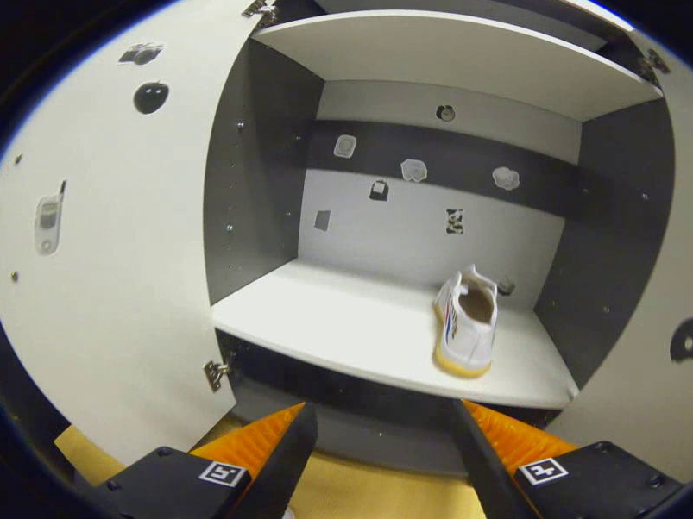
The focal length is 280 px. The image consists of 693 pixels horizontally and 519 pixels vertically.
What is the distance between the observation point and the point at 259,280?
0.441 meters

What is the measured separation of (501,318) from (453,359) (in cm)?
19.3

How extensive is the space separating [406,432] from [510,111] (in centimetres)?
64.8

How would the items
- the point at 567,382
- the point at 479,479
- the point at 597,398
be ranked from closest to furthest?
the point at 479,479
the point at 597,398
the point at 567,382

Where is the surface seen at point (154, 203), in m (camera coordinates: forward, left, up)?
(0.215, 0.188, 0.066)

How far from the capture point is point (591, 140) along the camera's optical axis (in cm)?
26.7

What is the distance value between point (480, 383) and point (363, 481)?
1.132 ft

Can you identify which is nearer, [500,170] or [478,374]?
[478,374]

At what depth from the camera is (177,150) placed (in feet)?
0.721

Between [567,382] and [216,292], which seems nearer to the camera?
[567,382]

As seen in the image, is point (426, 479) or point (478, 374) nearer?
point (478, 374)

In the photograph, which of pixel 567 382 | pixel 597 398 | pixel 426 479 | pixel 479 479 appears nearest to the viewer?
pixel 479 479

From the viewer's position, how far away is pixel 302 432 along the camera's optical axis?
0.364 feet

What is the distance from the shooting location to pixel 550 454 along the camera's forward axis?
0.054 meters

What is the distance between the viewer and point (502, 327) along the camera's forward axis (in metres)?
0.352

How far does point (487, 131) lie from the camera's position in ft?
1.254

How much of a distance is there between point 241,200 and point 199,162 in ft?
0.344

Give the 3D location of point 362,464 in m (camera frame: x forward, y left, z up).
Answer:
(0.383, -0.013, -0.433)

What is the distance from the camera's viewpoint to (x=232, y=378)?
396mm

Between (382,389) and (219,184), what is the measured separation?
1.527 ft

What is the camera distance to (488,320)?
25.1 centimetres

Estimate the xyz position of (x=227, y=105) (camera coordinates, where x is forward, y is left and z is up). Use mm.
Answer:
(261, 150, 213)

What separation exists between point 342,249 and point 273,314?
0.239m
